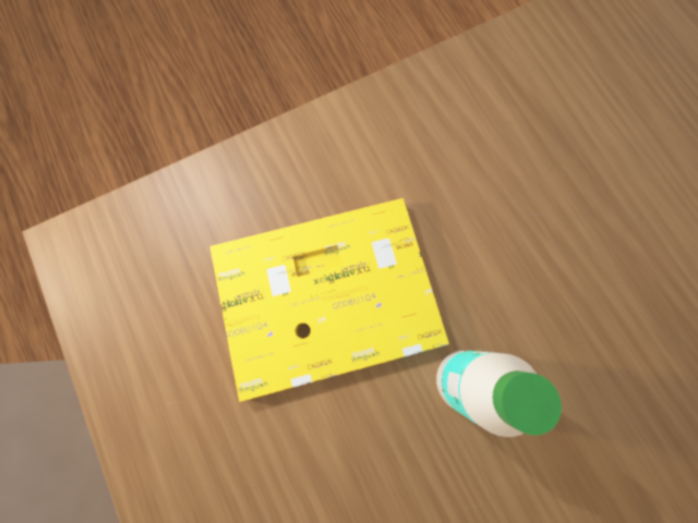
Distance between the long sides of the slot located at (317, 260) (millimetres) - 18 mm
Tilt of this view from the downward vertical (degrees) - 12°
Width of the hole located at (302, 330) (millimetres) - 13 mm
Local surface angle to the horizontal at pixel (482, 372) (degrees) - 64°
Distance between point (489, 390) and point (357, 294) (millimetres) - 121 mm
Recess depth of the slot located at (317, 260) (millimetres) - 6 mm
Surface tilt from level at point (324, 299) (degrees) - 0°
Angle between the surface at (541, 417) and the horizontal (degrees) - 0°
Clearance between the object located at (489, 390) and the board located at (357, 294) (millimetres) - 9 mm
